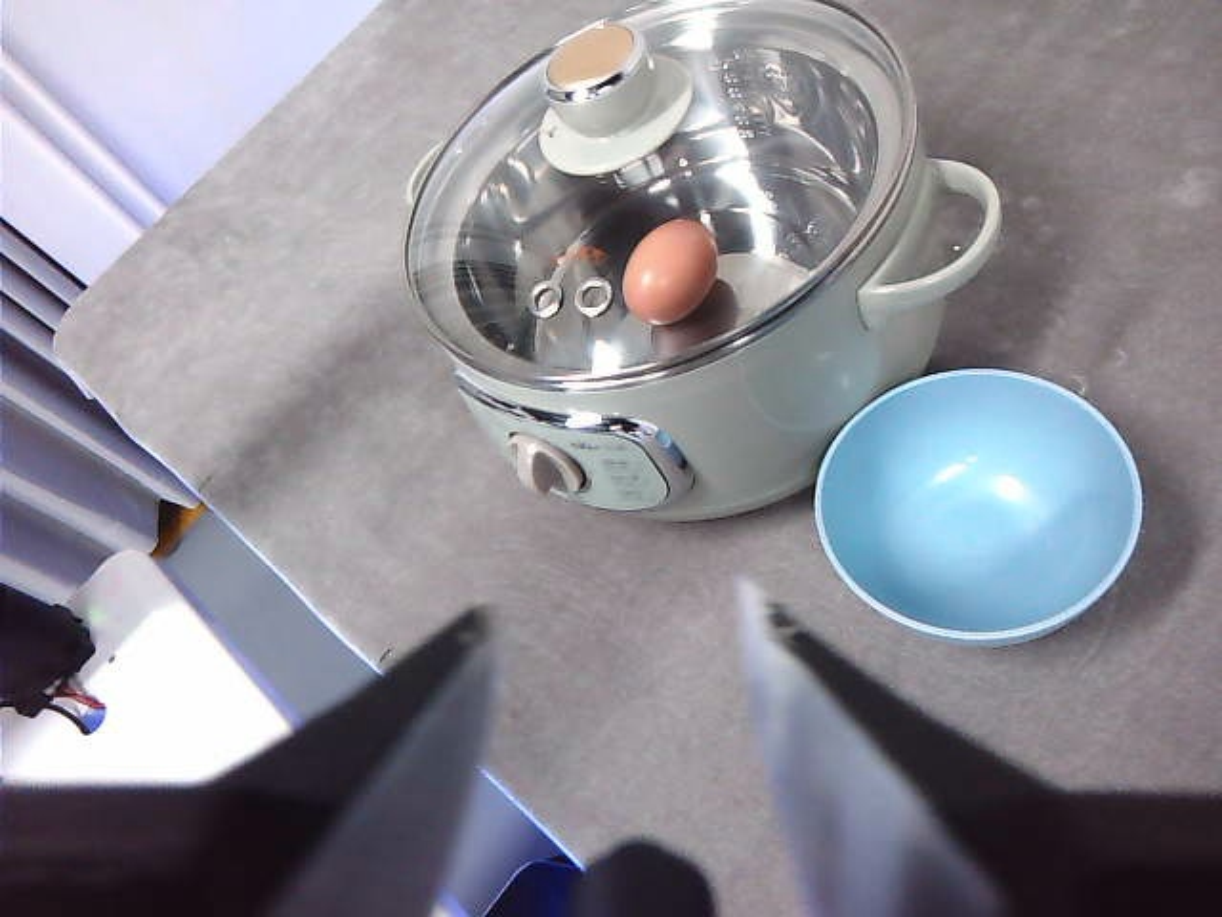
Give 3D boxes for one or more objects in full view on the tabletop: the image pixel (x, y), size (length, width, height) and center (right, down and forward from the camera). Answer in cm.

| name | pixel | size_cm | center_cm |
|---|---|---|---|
| light blue bowl | [984, 507] | [11.6, 10.9, 5.3] | [15.4, 2.5, 36.4] |

